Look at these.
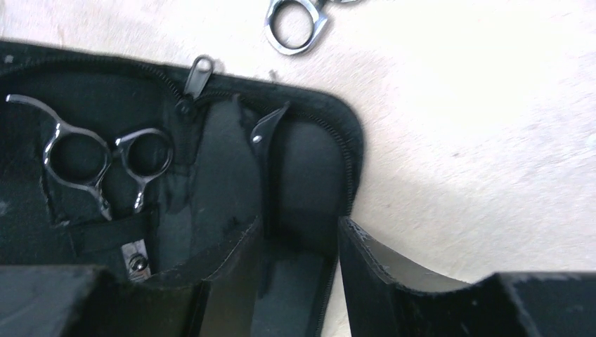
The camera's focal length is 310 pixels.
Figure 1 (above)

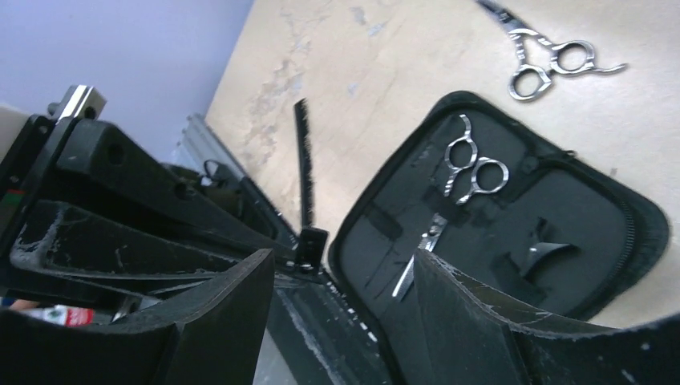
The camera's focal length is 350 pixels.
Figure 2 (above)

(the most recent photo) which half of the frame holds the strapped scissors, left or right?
Right.
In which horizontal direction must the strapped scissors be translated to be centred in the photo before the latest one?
Right.
